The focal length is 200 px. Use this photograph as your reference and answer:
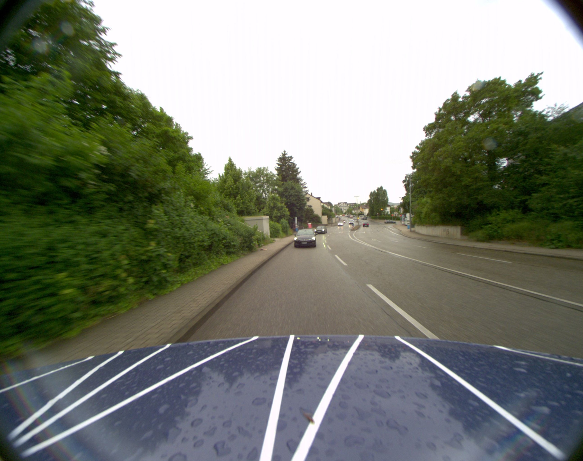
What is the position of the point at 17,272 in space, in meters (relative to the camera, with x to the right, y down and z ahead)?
(-3.29, 0.47, 2.45)

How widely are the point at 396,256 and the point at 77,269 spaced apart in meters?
12.3

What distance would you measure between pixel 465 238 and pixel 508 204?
194 inches

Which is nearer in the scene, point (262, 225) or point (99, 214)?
point (99, 214)

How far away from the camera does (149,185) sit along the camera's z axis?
472 cm

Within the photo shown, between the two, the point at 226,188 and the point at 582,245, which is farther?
the point at 226,188

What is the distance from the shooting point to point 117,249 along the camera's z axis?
3.90 meters

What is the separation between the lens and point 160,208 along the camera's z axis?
6.17m

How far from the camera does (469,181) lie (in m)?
15.3

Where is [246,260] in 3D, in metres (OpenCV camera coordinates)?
(-2.38, 1.41, 10.57)

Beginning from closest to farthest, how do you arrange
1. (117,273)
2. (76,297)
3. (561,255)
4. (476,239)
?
(76,297) < (117,273) < (561,255) < (476,239)

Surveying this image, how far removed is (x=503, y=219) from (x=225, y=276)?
18165mm

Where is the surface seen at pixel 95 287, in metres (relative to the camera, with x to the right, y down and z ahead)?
(-3.36, 0.92, 3.48)

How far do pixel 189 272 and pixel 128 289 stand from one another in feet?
9.10

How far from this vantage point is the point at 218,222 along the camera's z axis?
10.3 metres

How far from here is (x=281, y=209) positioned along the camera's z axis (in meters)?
33.8

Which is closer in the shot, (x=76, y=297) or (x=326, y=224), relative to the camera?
(x=76, y=297)

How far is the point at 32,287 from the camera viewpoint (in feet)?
8.58

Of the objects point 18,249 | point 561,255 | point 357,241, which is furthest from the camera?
point 357,241

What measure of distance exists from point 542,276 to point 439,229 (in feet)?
62.1

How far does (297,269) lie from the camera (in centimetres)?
839

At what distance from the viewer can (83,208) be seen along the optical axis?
3.61 m

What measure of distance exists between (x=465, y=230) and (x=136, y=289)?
79.4ft
